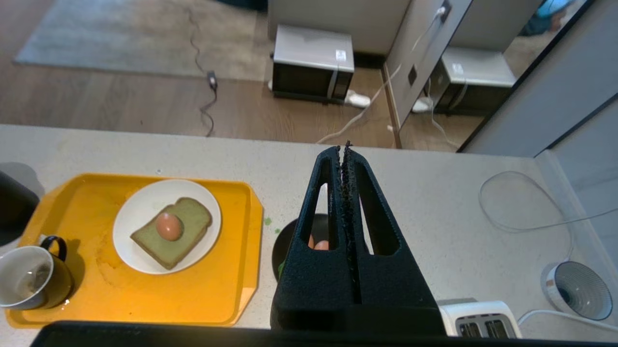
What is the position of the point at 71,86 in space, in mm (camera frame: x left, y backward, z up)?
(1347, -1723, 501)

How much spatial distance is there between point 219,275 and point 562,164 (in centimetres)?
90.6

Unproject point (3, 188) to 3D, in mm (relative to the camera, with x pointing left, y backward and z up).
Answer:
(535, -535, -22)

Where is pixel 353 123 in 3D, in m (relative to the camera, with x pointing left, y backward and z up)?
(-0.268, -1.973, 0.332)

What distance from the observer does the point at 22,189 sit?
583 millimetres

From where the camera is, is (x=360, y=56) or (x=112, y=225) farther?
(x=360, y=56)

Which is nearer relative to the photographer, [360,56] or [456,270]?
[456,270]

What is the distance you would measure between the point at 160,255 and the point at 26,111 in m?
1.646

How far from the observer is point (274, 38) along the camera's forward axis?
205.3 cm

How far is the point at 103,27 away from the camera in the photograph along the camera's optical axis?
200.9 centimetres

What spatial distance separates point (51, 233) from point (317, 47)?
5.438 ft

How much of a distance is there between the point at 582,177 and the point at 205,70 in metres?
1.939

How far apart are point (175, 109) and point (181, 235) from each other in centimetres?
138.7

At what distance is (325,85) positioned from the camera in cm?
193.9

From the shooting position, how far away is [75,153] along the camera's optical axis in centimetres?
69.0

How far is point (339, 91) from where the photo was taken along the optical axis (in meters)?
1.988

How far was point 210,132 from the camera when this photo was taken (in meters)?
1.739

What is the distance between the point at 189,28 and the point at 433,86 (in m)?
1.733

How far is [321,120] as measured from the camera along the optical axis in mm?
1947

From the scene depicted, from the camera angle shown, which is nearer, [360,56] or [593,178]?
[593,178]

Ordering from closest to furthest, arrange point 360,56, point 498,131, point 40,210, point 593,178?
point 40,210, point 593,178, point 498,131, point 360,56

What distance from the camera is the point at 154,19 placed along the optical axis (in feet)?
7.020

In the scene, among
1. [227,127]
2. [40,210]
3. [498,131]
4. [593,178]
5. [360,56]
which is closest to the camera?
[40,210]
